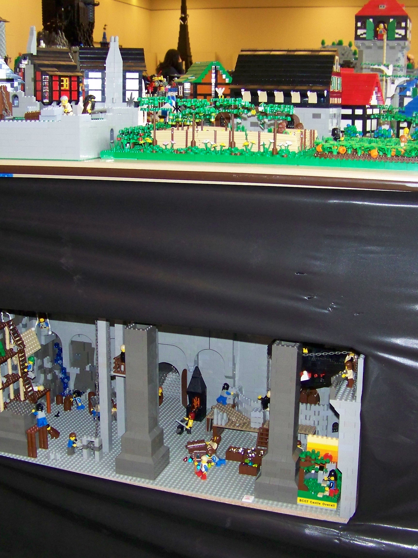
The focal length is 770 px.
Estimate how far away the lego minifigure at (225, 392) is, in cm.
155.2
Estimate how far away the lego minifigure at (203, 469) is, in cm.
131.2
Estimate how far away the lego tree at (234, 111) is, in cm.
117.6
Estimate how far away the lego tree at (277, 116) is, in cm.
114.8
